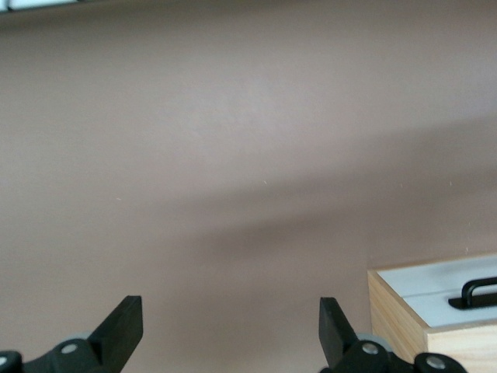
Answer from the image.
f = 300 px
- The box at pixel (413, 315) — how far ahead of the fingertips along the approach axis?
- 25.7 centimeters
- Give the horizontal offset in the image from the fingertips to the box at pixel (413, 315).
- Right 24.5 centimeters
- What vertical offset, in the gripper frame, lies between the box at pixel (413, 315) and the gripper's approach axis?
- Down 14.2 centimeters
